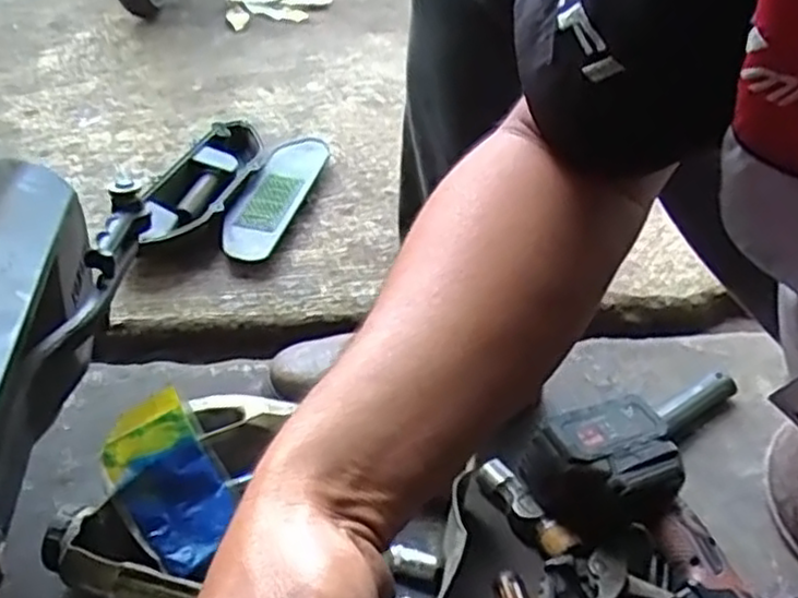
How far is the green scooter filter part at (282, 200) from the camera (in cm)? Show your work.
Opposite edges: (309, 137), (233, 260)
True span ≈ 22.0 cm
Span in pixels = sqrt((309 - 233)^2 + (260 - 137)^2) = 145 px
Focal length ≈ 750 px
Distance = focal length * true span / span in pixels = 750 * 22.0 / 145 = 113.8 cm
